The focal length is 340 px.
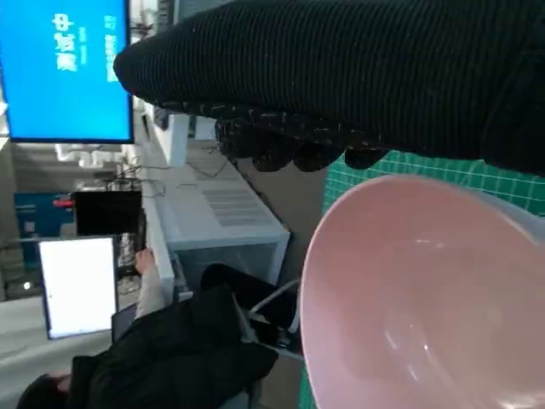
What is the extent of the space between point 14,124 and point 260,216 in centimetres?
126.6

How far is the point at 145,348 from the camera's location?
1145 mm

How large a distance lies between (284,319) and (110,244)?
0.979 m

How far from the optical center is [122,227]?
2.027 meters

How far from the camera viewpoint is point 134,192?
199.7 cm

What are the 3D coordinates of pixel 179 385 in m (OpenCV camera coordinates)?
(-0.291, 0.576, 1.078)

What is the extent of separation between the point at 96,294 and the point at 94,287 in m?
0.045

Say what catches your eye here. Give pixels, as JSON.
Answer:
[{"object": "bowl", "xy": [426, 298]}]

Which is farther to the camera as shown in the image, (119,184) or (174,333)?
(119,184)

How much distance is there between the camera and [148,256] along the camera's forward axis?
1500mm

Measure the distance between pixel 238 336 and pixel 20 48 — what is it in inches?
45.78

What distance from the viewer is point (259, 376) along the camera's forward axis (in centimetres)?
117.8

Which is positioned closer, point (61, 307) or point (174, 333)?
point (174, 333)

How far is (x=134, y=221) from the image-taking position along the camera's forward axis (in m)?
2.046

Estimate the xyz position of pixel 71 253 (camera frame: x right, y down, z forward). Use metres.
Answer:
(-1.017, 0.255, 1.739)

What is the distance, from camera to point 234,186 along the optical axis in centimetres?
238.7

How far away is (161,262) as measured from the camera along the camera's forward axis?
56.52 inches

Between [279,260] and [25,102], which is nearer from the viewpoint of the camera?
[25,102]
